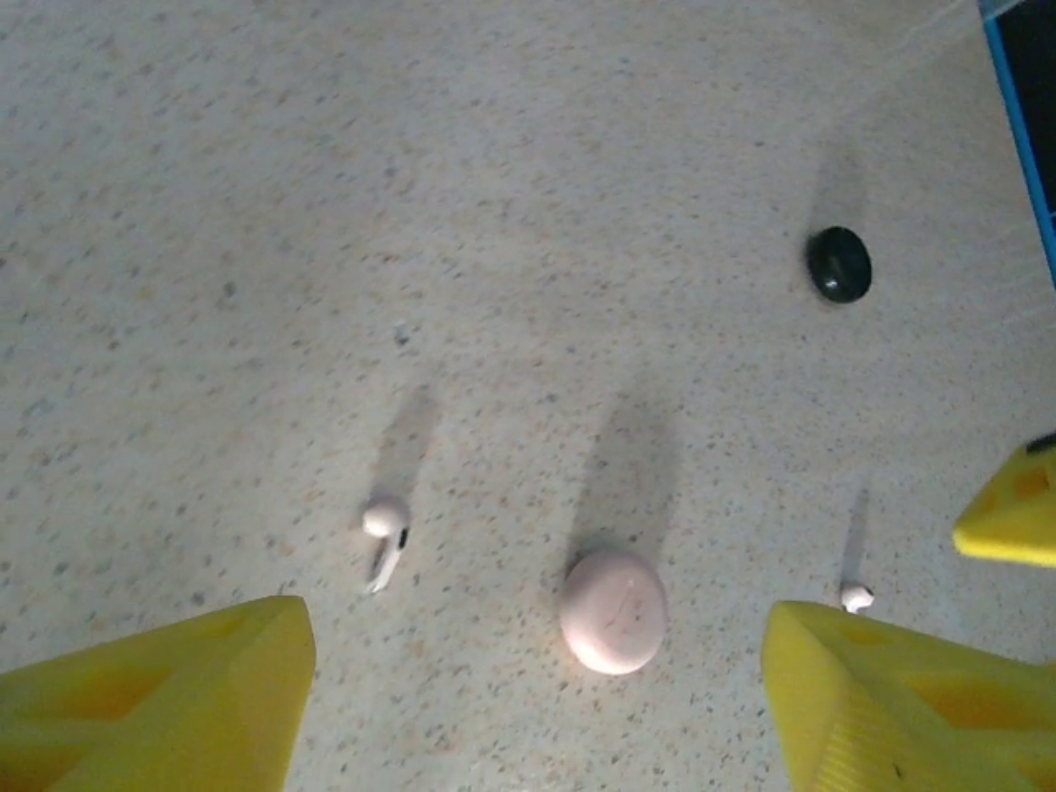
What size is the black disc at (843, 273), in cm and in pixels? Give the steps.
True size ≈ 4.7 cm
Opposite edges: (822, 231), (856, 299)
Size in pixels = sqrt((856 - 822)^2 + (299 - 231)^2) = 76 px
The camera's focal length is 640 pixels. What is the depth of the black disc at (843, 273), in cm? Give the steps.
Depth = focal length * true size / size in pixels = 640 * 4.7 / 76 = 39.6 cm
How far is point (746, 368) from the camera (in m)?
0.355
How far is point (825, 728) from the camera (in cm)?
7.0
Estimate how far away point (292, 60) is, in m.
0.258
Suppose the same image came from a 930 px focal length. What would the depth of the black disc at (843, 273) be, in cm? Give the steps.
Depth = focal length * true size / size in pixels = 930 * 4.7 / 76 = 57.5 cm
